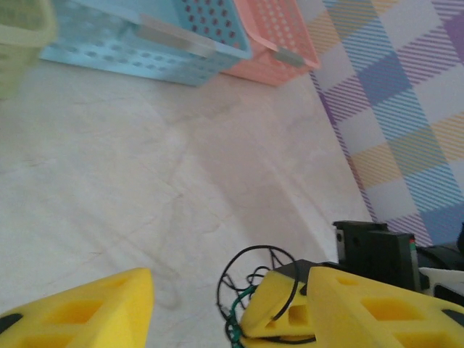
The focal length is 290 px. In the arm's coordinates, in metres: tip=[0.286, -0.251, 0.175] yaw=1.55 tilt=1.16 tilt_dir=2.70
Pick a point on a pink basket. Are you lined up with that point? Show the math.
Pink basket: at (284, 52)
Going straight down, the gripper lands at: (69, 313)
Error right in the picture ≈ 0.153 m
Error up in the picture ≈ 0.316 m
Picture right, in the arm's axes = (cos(yaw), sin(yaw)) = (cos(1.55), sin(1.55)) = (0.021, 1.000)
Picture up, in the arm's axes = (-sin(yaw), cos(yaw)) = (-1.000, 0.021)
Move = error right × picture right + error up × picture up = 0.153 × (0.021, 1.000) + 0.316 × (-1.000, 0.021) = (-0.313, 0.160) m
New position = tip + move = (0.286, -0.251) + (-0.313, 0.160) = (-0.027, -0.091) m
Length of the move = √((-0.313)² + 0.160²) = 0.352 m
Lined up (within 0.02 m)? 0.352 ≥ 0.02, so no
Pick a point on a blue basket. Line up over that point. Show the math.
Blue basket: at (181, 41)
Going straight down, the gripper lands at: (69, 313)
Error right in the picture ≈ 0.006 m
Error up in the picture ≈ 0.202 m
Picture right, in the arm's axes = (cos(yaw), sin(yaw)) = (cos(1.55), sin(1.55)) = (0.021, 1.000)
Picture up, in the arm's axes = (-sin(yaw), cos(yaw)) = (-1.000, 0.021)
Move = error right × picture right + error up × picture up = 0.006 × (0.021, 1.000) + 0.202 × (-1.000, 0.021) = (-0.202, 0.010) m
New position = tip + move = (0.286, -0.251) + (-0.202, 0.010) = (0.084, -0.241) m
Length of the move = √((-0.202)² + 0.010²) = 0.202 m
Already lined up (within 0.02 m)? 0.202 ≥ 0.02, so no
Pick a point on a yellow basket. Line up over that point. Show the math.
Yellow basket: at (18, 36)
Going straight down, the gripper lands at: (69, 313)
Error right in the picture ≈ -0.085 m
Error up in the picture ≈ 0.118 m
Picture right, in the arm's axes = (cos(yaw), sin(yaw)) = (cos(1.55), sin(1.55)) = (0.021, 1.000)
Picture up, in the arm's axes = (-sin(yaw), cos(yaw)) = (-1.000, 0.021)
Move = error right × picture right + error up × picture up = -0.085 × (0.021, 1.000) + 0.118 × (-1.000, 0.021) = (-0.120, -0.083) m
New position = tip + move = (0.286, -0.251) + (-0.120, -0.083) = (0.166, -0.334) m
Length of the move = √((-0.120)² + (-0.083)²) = 0.146 m
Already lined up (within 0.02 m)? 0.146 ≥ 0.02, so no
